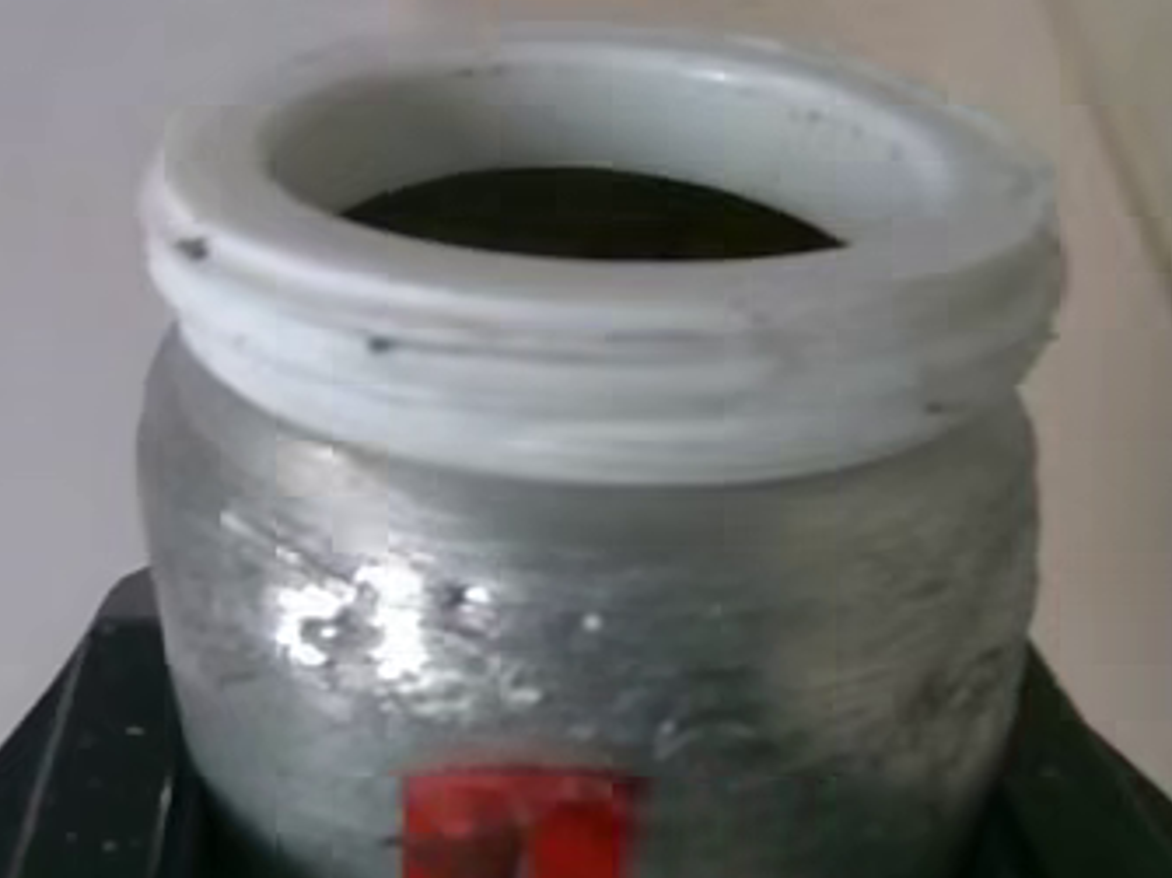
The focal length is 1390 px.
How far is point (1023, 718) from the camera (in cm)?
7.3
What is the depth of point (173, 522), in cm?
6.3
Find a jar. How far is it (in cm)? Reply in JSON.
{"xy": [586, 442], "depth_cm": 5.4}
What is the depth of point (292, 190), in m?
0.07
